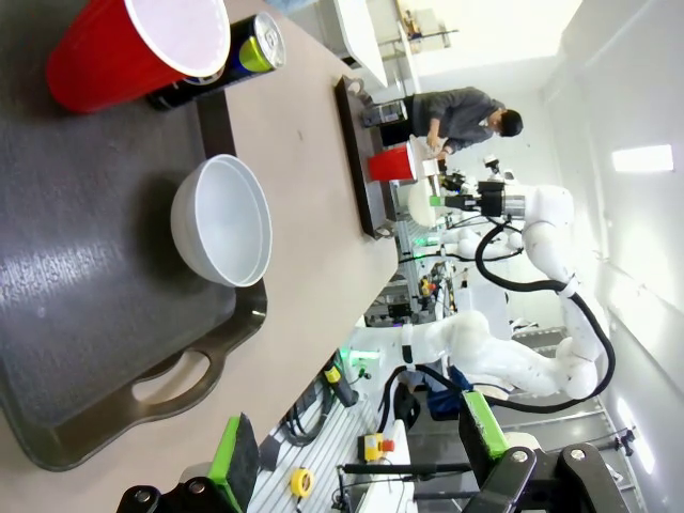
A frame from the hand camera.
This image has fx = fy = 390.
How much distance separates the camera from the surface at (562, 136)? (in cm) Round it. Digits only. 413
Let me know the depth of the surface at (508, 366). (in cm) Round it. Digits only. 90
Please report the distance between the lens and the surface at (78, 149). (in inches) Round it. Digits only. 9
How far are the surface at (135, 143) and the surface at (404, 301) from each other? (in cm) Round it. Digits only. 262
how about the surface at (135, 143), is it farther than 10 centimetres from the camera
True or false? true
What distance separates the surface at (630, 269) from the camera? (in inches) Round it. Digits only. 120
